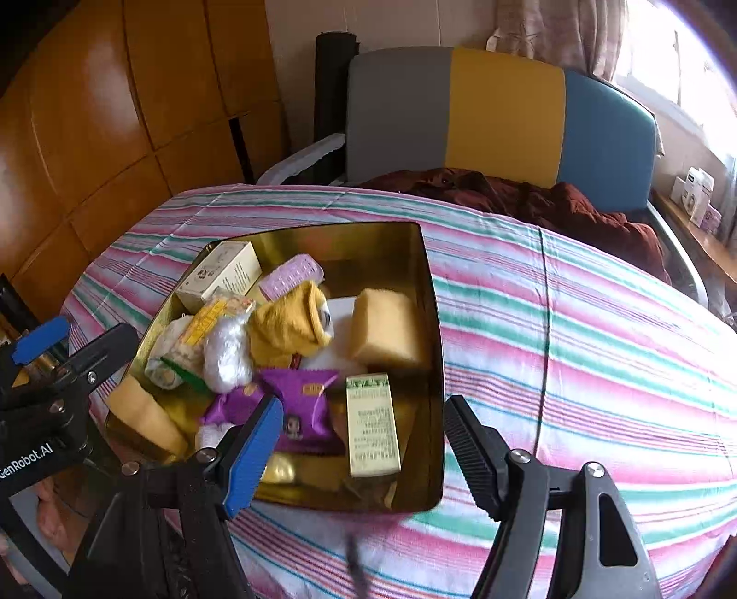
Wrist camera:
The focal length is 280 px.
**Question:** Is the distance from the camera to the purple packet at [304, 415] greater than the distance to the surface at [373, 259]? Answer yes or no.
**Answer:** No.

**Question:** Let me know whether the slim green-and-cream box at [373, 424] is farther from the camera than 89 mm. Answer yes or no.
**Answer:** Yes.

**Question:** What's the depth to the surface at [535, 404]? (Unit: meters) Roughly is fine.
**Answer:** The surface at [535, 404] appears at a camera distance of 0.21 m.

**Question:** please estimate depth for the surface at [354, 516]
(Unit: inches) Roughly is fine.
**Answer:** In camera coordinates, the surface at [354, 516] has a depth of 7 in.

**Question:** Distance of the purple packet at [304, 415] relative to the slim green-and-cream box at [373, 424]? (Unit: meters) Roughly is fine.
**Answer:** distance from the slim green-and-cream box at [373, 424] to the purple packet at [304, 415] is roughly 0.05 m

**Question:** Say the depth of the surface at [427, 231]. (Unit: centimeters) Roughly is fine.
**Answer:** The depth of the surface at [427, 231] is 38 cm.

